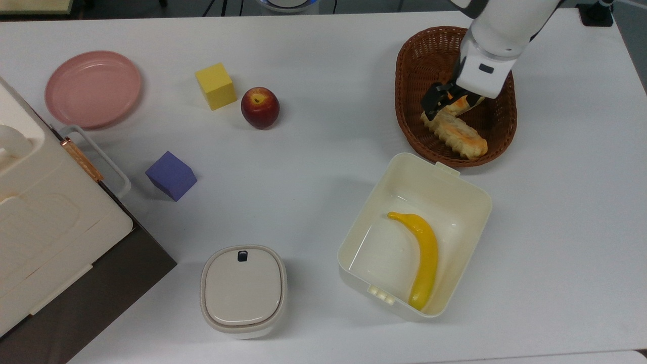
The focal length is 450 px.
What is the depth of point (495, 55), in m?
0.66
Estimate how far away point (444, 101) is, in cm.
80.7
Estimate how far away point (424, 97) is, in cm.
80.5
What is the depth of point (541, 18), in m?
0.59
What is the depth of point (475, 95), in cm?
85.7
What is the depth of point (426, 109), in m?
0.81
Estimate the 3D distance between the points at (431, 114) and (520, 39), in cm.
24.2
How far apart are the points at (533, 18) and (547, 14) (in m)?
0.02
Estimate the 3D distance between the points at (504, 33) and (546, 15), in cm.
5.4
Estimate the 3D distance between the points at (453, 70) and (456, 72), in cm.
1.1
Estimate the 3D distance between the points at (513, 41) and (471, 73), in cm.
7.0
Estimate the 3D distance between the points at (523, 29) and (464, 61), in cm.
9.8
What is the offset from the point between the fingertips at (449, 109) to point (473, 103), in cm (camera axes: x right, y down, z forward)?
4.6, -1.1, -0.7
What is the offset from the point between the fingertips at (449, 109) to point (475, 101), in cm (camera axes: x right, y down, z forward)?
4.7, -1.3, -1.5
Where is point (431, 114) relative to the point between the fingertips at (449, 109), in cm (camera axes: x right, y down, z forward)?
-4.2, 1.4, -3.0
